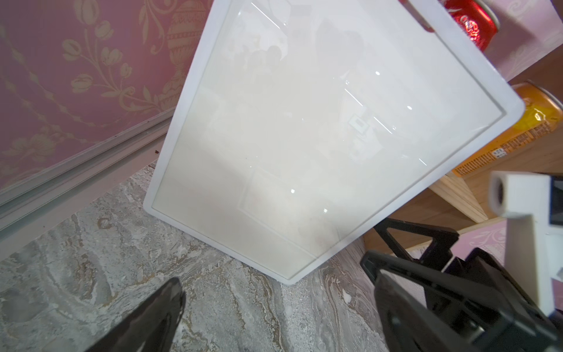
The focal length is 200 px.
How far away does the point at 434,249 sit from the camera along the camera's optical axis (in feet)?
0.704

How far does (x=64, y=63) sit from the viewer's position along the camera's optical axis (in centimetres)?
19.9

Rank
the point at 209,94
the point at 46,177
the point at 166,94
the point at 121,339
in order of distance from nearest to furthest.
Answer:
1. the point at 121,339
2. the point at 209,94
3. the point at 46,177
4. the point at 166,94

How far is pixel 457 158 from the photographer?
0.561 feet

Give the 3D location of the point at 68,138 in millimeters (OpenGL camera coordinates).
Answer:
(-275, 43, -255)

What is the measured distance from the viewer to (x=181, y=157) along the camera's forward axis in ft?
0.670

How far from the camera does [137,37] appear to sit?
0.248 meters

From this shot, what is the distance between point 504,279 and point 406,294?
0.136 meters

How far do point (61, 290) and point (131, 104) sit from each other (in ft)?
0.799

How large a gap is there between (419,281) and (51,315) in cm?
30.4

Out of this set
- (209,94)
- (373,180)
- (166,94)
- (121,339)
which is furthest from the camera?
(166,94)

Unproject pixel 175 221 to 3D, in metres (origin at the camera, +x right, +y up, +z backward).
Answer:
(-0.134, -0.059, -0.255)

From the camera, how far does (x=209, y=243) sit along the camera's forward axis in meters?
0.269

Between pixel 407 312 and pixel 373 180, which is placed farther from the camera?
pixel 373 180

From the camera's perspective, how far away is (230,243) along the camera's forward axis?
268 millimetres

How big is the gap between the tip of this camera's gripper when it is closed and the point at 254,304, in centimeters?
20.5

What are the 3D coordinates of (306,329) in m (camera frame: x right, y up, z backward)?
(0.039, -0.209, -0.282)

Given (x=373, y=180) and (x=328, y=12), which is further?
(x=373, y=180)

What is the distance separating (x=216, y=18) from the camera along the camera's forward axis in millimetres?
139

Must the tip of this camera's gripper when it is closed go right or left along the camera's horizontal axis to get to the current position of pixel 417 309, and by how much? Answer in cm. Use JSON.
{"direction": "right", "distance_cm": 4.9}

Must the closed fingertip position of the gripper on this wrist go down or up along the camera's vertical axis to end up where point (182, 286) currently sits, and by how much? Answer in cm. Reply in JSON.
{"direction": "down", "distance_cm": 7.4}

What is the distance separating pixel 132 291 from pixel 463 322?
11.22 inches

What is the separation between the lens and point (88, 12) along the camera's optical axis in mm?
190

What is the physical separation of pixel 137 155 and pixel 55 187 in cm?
9.1

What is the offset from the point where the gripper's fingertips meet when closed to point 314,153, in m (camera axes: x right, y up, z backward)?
(0.033, 0.068, -0.092)

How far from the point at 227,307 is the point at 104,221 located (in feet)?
0.566

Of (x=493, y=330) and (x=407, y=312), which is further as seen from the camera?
(x=493, y=330)
